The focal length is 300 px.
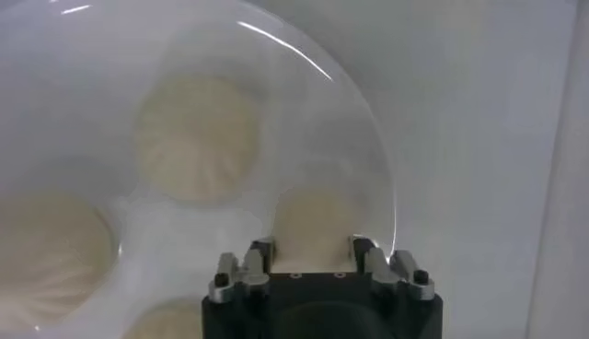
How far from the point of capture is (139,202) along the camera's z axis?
23.5cm

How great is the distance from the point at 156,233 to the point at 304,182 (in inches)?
4.86

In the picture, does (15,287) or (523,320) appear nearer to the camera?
(15,287)

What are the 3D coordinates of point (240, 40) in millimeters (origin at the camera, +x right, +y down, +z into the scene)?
(-43, -104, 233)

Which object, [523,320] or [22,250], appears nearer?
[22,250]

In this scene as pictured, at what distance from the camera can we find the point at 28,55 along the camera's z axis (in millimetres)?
205

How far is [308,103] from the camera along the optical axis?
0.808ft

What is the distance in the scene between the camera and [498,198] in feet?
0.964

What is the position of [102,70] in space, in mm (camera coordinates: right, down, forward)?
(-142, -76, 219)

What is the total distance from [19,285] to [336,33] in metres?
0.300

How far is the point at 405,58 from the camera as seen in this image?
0.253 metres

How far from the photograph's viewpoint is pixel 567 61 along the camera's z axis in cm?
30.3

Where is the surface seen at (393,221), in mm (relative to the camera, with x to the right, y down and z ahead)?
(85, 41, 267)

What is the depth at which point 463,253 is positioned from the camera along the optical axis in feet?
0.943

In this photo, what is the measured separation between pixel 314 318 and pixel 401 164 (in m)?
0.168

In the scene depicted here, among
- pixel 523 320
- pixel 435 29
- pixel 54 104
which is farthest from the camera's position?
pixel 523 320

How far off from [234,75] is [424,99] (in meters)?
0.162

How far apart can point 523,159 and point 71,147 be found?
1.307ft

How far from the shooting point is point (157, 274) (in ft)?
0.783

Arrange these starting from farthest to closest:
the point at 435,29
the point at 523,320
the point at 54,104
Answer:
the point at 523,320 → the point at 435,29 → the point at 54,104

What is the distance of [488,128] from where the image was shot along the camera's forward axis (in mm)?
283

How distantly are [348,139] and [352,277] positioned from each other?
12.6cm

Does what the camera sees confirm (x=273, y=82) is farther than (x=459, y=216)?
No
